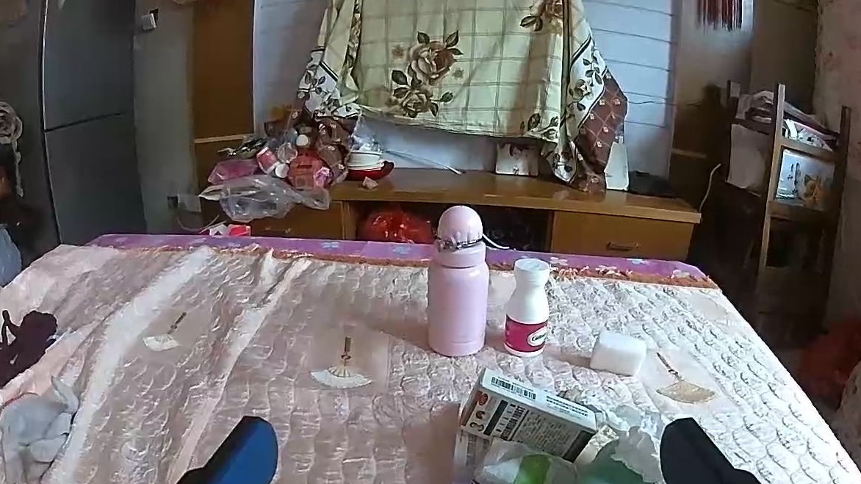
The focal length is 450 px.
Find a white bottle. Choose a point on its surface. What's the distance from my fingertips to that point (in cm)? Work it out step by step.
Where the fingertips would meet: at (464, 409), depth ≈ 13.1 cm
White bottle: at (527, 308), depth ≈ 49.8 cm
Forward = object depth − fingertip depth = 49.8 − 13.1 = 36.7 cm
Right of the fingertips ≈ 6.9 cm
Down from the fingertips ≈ -1.6 cm
Straight-line distance = √(forward² + right² + down²) = √(36.7² + 6.9² + (-1.6)²) = 37.4 cm
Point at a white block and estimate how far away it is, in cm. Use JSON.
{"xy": [619, 352], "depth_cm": 47.6}
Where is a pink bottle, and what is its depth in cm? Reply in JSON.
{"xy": [458, 295], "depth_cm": 48.4}
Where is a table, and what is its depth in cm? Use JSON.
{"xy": [247, 317], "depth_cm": 56.7}
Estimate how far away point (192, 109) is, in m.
1.664
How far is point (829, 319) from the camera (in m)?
1.260
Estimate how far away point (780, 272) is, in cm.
126.0
